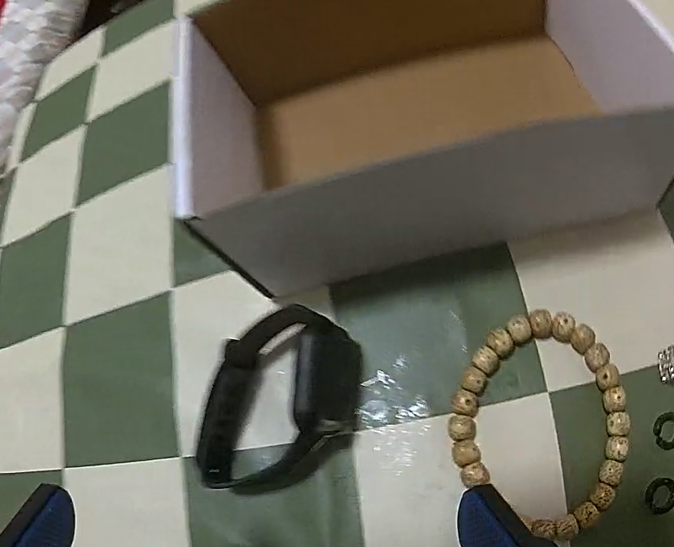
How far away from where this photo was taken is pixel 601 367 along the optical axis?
15.0 centimetres

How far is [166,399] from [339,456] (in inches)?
3.27

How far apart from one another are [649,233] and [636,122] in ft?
0.23

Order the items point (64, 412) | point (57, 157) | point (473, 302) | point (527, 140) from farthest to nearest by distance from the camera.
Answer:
point (57, 157)
point (64, 412)
point (473, 302)
point (527, 140)

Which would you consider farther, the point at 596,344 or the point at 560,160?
the point at 596,344

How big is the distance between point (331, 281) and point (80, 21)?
62.1 centimetres

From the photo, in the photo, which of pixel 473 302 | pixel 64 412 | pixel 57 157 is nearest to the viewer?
pixel 473 302

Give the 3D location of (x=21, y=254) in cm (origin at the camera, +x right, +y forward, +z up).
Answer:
(-20.8, 26.2, 2.0)

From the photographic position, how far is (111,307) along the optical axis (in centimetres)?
22.1

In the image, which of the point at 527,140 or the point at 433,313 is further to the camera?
the point at 433,313

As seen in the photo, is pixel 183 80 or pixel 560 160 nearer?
pixel 560 160

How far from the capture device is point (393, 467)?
159 millimetres

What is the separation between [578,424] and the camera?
0.485ft

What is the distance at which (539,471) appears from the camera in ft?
0.47

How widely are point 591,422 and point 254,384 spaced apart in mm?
133

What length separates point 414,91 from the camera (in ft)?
0.72

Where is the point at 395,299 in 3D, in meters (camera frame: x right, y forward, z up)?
(0.023, 0.184, -0.010)

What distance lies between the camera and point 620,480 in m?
0.14

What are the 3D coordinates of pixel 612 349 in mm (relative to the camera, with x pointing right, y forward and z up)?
(106, 154, -24)

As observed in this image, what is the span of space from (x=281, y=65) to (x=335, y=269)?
0.377ft

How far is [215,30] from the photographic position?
0.640 feet

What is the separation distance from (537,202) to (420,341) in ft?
0.22

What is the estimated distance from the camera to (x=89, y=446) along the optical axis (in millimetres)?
194
